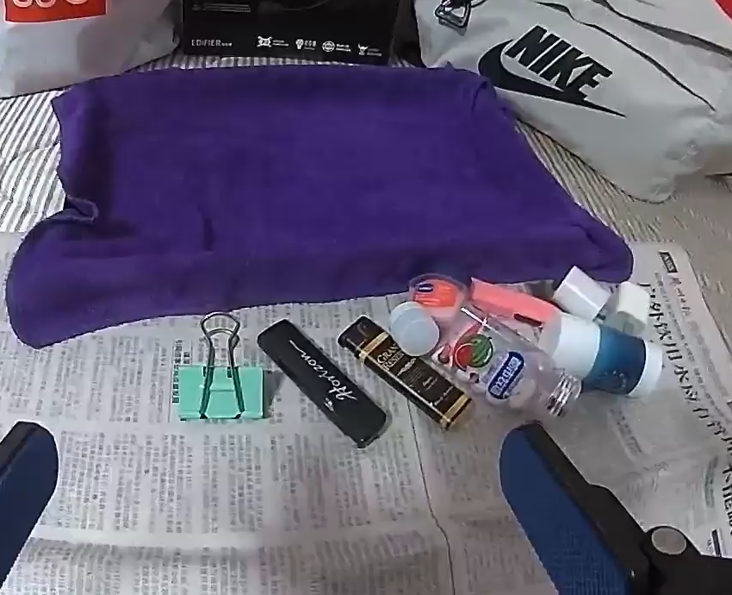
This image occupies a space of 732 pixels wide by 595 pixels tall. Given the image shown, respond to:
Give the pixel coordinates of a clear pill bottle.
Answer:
(511,362)

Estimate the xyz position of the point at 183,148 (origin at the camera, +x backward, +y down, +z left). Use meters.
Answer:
(-0.359, -0.109, 0.132)

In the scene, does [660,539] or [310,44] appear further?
[310,44]

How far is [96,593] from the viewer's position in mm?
171

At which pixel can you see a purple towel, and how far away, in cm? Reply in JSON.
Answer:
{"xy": [288, 178], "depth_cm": 36.0}

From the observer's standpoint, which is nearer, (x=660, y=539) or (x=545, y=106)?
(x=660, y=539)

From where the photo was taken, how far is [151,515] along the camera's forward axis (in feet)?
0.678

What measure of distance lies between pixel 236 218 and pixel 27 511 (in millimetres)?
262

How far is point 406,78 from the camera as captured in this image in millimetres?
428

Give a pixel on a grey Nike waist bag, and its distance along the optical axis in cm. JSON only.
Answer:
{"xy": [598, 47], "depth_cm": 39.4}

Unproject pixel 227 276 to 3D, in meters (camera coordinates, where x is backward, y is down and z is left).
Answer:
(-0.268, -0.011, 0.071)

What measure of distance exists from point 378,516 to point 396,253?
0.140 m

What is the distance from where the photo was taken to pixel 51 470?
0.305 feet

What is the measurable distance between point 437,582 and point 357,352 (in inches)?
4.95

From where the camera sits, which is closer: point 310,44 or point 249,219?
point 249,219

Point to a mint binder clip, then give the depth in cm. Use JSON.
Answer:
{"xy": [220, 385], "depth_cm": 24.4}

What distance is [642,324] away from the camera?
1.031ft

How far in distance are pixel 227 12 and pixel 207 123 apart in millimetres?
140

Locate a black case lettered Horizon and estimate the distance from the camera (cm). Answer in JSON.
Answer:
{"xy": [325, 381], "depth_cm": 26.0}

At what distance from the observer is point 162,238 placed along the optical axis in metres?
0.298

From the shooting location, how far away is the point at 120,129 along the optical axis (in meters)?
0.350

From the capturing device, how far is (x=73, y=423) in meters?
0.226

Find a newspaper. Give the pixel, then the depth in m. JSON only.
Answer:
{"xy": [253, 582], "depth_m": 0.190}
